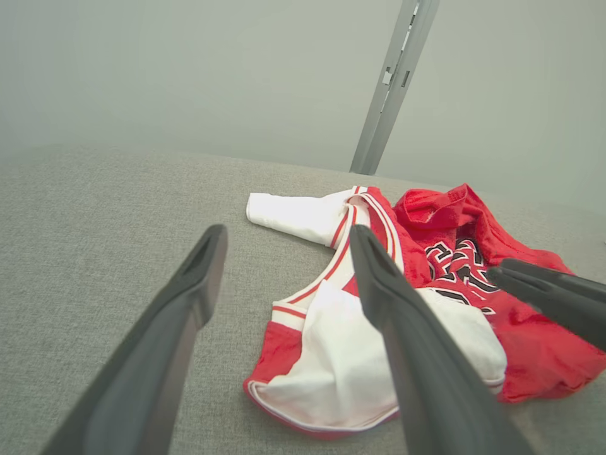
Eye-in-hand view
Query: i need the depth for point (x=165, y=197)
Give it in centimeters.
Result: The camera is 32.2 centimeters from point (x=165, y=197).
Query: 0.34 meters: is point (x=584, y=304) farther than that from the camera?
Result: No
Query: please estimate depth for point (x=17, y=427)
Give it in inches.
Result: It's 5.7 inches away.
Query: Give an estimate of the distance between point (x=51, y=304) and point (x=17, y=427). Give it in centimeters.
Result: Somewhere around 7.9 centimeters.
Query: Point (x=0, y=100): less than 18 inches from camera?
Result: No
